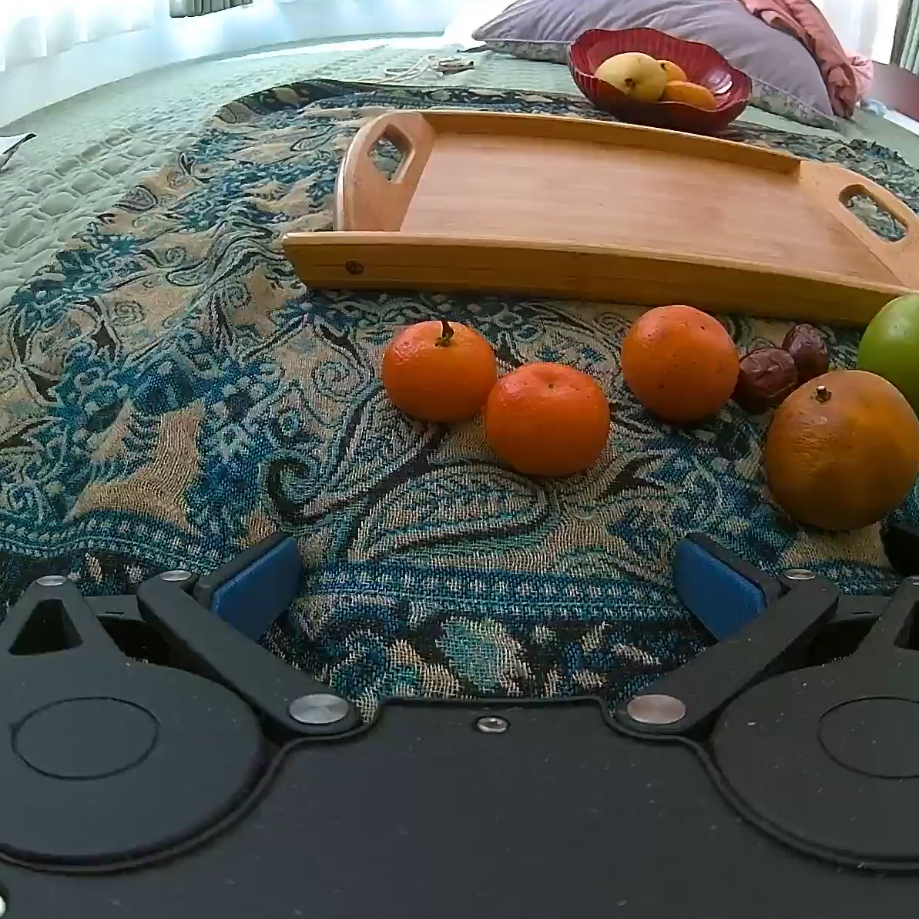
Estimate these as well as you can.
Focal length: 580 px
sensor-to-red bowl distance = 57.5 cm
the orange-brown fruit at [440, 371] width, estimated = 3.5 cm
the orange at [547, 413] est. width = 3.5 cm
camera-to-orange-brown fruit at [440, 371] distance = 16.6 cm
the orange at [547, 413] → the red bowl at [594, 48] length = 60.5 cm
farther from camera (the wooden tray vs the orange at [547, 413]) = the wooden tray
